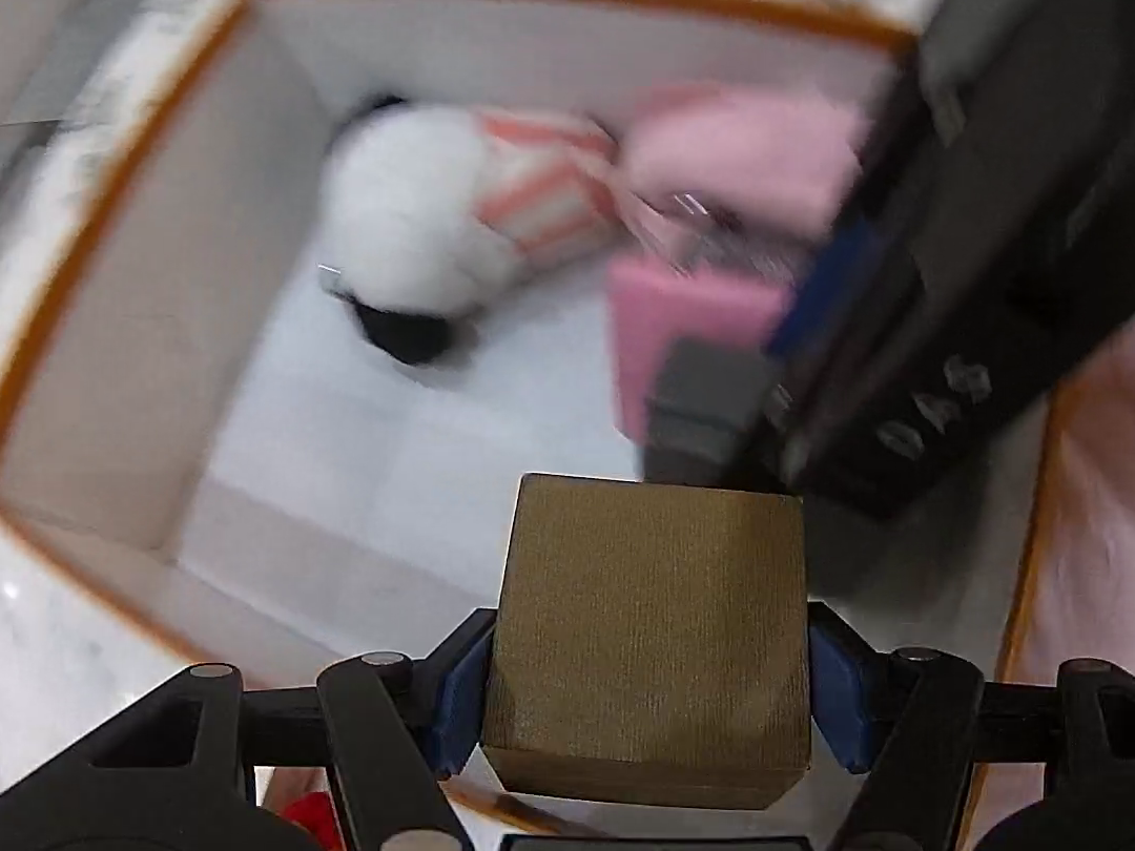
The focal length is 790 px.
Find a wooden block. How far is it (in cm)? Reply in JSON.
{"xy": [648, 675], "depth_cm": 12.2}
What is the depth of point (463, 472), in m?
0.272
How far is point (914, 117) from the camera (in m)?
0.146
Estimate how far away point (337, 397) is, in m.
0.287
